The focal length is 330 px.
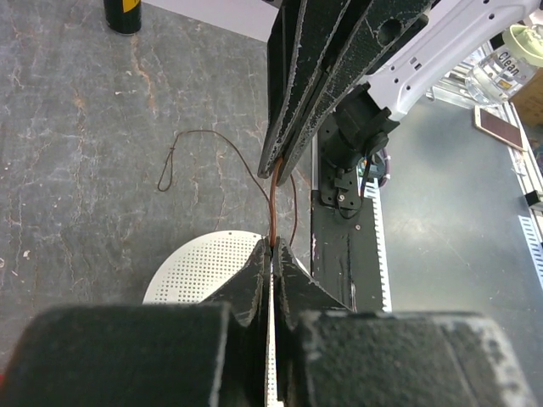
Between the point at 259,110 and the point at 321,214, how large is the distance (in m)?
0.217

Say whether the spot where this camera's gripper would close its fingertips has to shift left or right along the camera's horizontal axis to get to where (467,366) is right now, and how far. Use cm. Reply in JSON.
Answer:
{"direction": "right", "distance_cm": 2.0}

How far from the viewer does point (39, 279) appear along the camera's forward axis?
0.367m

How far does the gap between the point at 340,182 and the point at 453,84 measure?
1.688ft

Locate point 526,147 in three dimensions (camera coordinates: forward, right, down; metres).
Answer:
(0.802, 0.609, -0.140)

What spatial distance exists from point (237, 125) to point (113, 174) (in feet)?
0.693

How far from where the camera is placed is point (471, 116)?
79.7 cm

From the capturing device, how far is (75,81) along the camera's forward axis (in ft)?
1.620

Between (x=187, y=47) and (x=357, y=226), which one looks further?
(x=187, y=47)

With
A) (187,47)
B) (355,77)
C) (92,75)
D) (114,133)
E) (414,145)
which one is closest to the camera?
(355,77)

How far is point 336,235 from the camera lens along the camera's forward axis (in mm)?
519

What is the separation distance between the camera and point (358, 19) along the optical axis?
12.0 centimetres

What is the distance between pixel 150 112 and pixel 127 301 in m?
0.286

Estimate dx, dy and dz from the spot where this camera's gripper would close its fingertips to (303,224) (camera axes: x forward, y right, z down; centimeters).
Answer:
(36.2, 4.3, 1.1)

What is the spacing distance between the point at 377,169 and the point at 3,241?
1.816 ft

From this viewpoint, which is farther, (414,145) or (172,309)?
(414,145)

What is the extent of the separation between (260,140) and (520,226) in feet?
1.833

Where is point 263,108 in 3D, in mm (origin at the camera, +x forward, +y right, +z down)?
(592, -24, -170)

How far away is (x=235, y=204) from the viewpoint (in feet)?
1.602

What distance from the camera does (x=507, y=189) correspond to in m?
0.714

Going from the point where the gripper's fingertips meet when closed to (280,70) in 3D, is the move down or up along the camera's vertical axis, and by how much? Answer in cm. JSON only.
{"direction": "up", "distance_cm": 8.6}

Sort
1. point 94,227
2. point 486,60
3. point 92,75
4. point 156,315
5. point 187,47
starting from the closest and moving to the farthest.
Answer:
1. point 156,315
2. point 94,227
3. point 92,75
4. point 187,47
5. point 486,60

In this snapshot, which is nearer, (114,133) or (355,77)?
(355,77)

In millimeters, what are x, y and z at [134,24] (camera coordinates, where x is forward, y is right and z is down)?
(554, -239, -303)

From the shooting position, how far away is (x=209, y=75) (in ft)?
1.922

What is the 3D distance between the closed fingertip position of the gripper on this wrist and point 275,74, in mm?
88

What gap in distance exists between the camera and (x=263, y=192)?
1.685ft
